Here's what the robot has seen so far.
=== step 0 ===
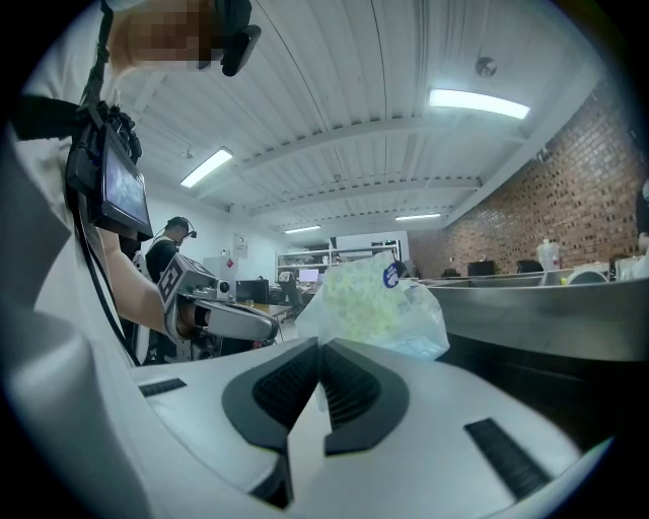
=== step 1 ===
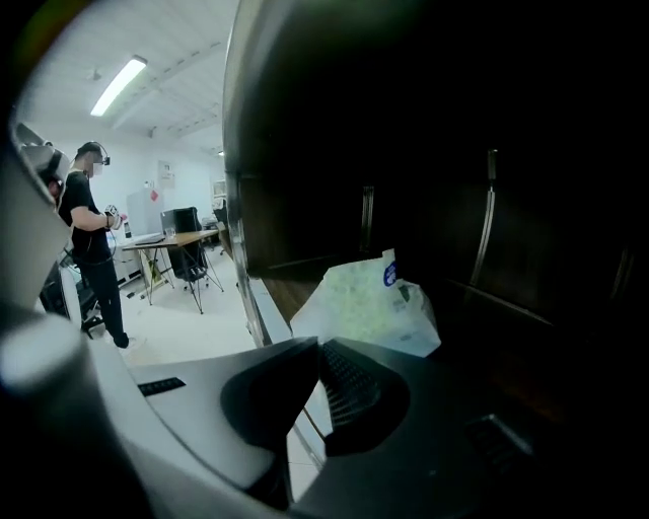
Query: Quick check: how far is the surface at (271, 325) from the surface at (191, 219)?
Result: 2.50 m
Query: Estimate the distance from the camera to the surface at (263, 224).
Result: 0.35 m
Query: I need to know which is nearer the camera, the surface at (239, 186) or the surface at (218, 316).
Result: the surface at (239, 186)
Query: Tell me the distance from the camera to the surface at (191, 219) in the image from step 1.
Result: 1.74 m
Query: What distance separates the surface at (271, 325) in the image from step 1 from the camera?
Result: 0.19 m
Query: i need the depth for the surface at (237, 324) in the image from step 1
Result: 1.13 m
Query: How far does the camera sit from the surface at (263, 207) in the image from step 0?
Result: 3.58 m
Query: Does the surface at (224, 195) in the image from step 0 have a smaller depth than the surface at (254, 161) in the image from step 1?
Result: no
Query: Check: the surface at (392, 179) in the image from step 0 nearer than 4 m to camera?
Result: yes
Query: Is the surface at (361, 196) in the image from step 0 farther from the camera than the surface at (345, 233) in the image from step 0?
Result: no
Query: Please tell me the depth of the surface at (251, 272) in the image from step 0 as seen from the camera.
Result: 3.61 m
